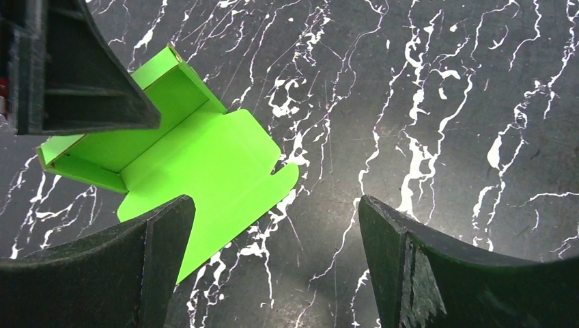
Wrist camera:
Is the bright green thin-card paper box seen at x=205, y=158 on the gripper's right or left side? left
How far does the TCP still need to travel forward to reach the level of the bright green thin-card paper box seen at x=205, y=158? roughly 10.2 centimeters
